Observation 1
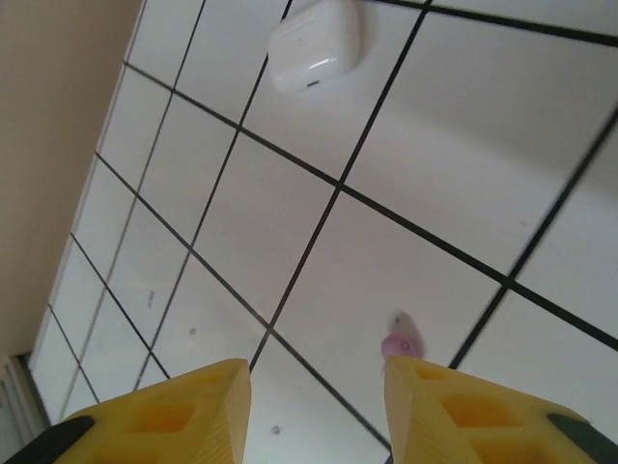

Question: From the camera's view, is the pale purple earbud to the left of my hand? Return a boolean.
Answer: false

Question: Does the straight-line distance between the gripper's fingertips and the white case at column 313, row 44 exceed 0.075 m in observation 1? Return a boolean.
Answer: true

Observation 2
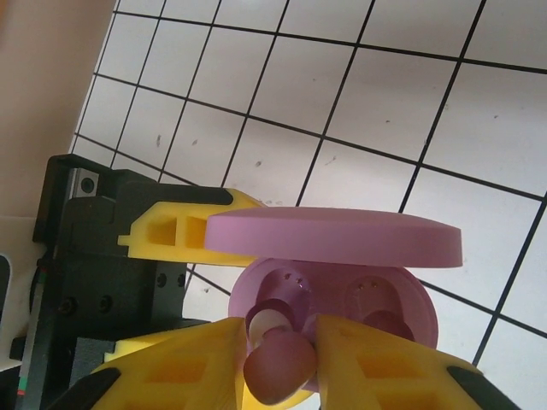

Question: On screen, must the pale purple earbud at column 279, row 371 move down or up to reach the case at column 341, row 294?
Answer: up

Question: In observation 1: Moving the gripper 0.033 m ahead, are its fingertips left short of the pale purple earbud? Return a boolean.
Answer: true

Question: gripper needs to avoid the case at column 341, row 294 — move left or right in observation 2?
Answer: left

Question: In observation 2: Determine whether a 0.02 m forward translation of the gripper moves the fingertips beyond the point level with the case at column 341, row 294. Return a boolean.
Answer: true

